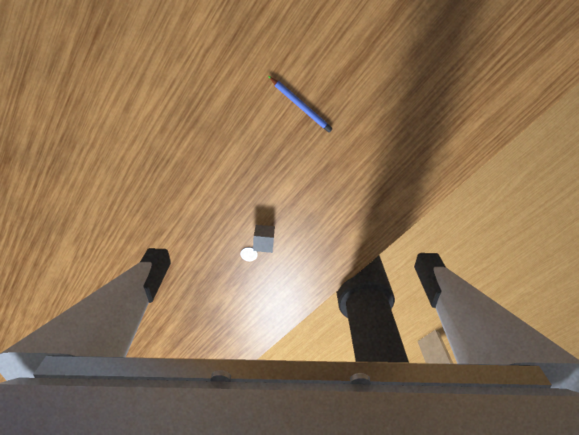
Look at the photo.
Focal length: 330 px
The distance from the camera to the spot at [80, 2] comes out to 33.3cm.
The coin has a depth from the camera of 49.7cm.
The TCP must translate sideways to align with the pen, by 0.7cm right.
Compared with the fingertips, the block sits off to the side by 4.0cm left.
